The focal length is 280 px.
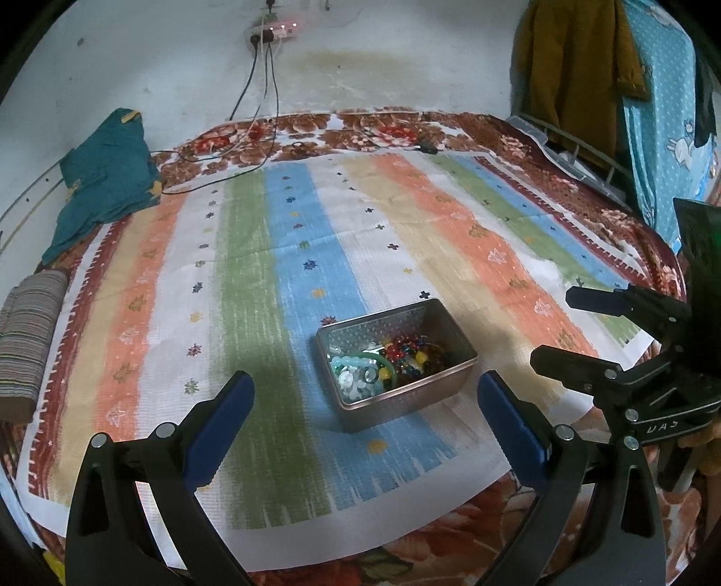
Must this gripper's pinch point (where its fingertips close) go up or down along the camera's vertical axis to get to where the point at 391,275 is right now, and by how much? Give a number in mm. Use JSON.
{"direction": "up", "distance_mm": 69}

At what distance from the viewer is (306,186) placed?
0.613 meters

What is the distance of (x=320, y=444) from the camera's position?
0.801 feet

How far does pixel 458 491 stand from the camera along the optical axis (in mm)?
180

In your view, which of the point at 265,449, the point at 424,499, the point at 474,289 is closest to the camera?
the point at 424,499

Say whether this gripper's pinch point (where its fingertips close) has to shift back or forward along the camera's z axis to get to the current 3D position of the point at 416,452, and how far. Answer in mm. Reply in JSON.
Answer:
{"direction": "forward", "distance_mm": 97}

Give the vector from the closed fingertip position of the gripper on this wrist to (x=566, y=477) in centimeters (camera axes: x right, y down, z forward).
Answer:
(5.1, 1.1, -8.6)

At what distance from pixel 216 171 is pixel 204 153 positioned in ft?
0.567

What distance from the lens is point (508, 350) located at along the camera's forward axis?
1.067 feet

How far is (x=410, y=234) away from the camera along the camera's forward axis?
49.3 cm

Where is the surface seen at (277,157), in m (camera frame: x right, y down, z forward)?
(-0.273, -0.436, 0.752)

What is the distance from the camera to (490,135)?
37.99 inches

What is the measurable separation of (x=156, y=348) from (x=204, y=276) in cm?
14.5

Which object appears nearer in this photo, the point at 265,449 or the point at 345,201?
the point at 265,449

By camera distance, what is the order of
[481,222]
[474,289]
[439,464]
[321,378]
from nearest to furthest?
[439,464], [321,378], [474,289], [481,222]

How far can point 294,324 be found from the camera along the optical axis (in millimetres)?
352

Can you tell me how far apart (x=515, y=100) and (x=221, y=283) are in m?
1.557

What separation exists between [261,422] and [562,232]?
759 mm

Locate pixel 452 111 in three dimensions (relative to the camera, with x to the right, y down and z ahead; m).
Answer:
(0.407, -0.870, 1.035)

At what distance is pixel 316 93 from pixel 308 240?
78.0 centimetres

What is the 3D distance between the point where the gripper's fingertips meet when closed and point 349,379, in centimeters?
18.0

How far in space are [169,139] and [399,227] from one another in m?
0.984

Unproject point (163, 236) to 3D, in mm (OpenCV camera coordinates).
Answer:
(-437, -132, 473)

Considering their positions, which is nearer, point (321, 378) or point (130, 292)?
point (321, 378)

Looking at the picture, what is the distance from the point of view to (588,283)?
43.4cm

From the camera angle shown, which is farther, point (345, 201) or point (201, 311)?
point (345, 201)

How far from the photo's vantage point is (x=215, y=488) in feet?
0.633
